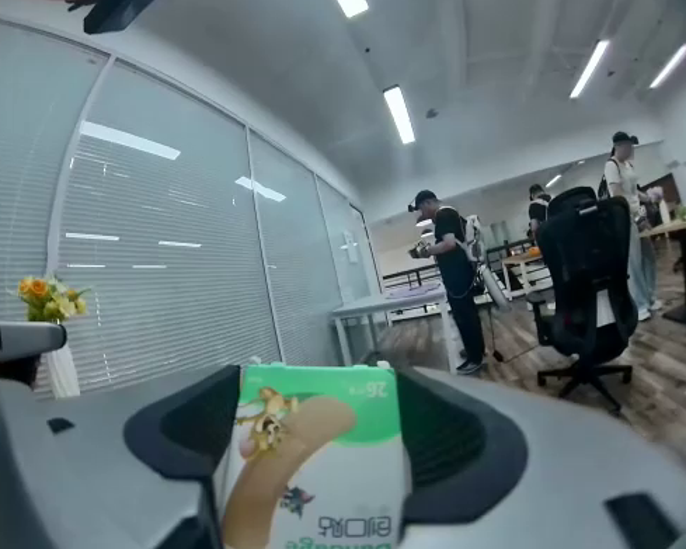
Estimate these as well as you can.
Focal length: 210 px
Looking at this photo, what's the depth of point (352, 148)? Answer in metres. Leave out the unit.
3.50
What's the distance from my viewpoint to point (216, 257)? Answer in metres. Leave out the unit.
0.96
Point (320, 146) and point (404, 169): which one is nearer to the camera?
point (320, 146)
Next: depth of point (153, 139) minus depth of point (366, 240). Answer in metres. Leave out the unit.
-3.03
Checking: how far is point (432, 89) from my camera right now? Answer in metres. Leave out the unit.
2.55
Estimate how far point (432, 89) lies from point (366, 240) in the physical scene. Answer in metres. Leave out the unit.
2.73
